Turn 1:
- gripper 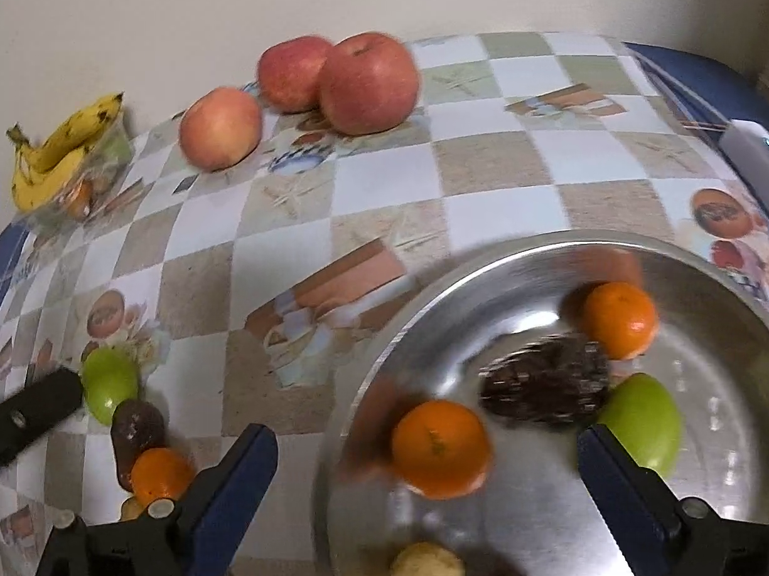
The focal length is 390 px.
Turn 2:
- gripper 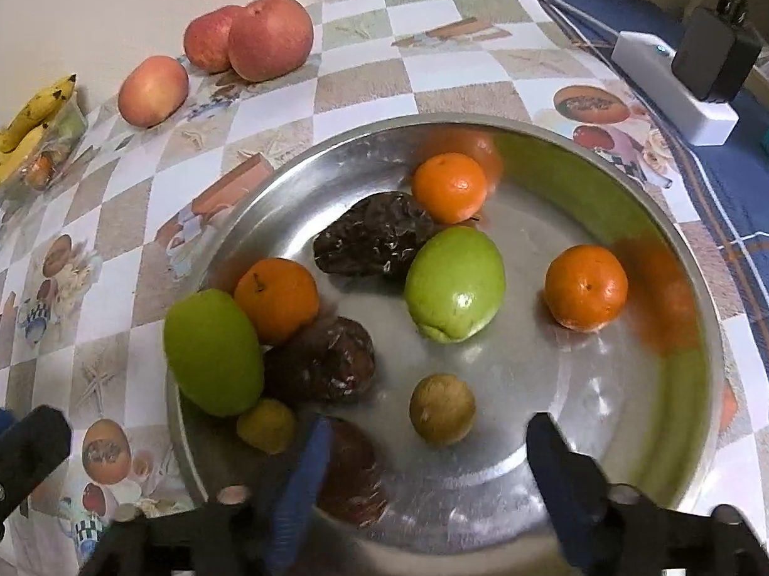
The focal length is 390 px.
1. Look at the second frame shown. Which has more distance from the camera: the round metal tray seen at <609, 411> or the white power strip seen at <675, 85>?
white power strip
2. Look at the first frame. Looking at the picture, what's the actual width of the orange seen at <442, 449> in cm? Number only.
3.8
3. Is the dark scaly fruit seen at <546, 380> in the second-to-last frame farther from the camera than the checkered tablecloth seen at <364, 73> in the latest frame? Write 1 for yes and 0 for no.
0
